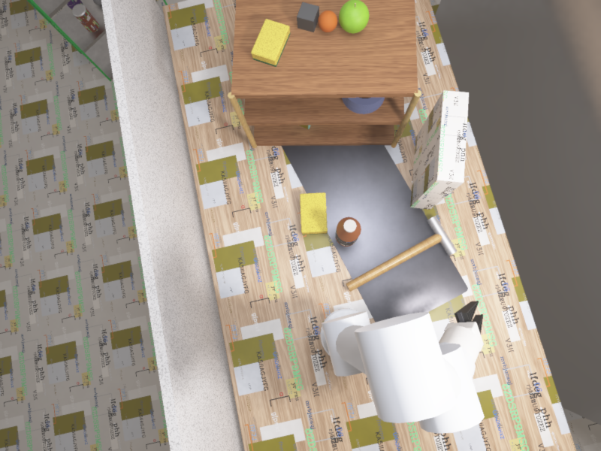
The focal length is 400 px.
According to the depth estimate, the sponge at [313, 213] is 109.4 cm from the camera.
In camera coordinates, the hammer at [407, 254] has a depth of 107.3 cm.
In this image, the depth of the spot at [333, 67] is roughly 88.0 cm.
